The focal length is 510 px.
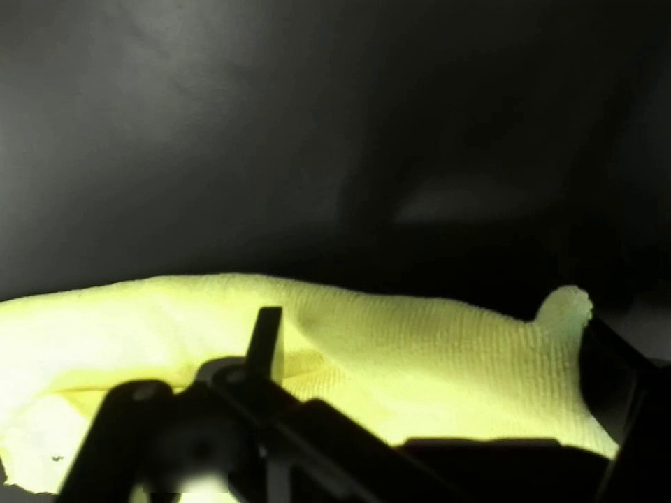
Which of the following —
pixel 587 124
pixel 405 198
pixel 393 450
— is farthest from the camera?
pixel 405 198

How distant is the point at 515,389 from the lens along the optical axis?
154 millimetres

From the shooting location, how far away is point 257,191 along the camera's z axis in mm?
188

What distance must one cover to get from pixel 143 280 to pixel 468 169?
0.14 m

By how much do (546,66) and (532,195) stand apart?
3.6 cm

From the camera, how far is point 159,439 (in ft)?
0.32

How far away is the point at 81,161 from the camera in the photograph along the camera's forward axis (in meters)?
0.21

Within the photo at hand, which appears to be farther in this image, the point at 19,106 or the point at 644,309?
the point at 19,106

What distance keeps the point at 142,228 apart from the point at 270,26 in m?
0.10

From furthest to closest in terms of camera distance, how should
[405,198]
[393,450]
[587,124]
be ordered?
[405,198]
[587,124]
[393,450]

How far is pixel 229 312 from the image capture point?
20.2 centimetres

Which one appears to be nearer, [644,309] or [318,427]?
[318,427]

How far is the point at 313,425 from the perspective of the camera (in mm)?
90

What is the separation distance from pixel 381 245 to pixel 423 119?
0.149 ft

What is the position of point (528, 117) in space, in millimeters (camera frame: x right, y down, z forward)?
(53, -37, 143)

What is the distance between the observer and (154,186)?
0.674 ft

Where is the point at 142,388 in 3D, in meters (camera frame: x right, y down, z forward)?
(-0.040, 0.028, 0.105)

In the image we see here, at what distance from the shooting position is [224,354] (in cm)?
21.6

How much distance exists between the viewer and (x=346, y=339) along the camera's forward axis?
180mm

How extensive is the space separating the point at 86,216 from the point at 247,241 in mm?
83

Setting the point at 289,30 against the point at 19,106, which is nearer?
the point at 289,30

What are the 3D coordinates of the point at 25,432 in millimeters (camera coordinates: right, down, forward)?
(-181, 106, 295)

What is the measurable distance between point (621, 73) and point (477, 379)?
9.4 centimetres
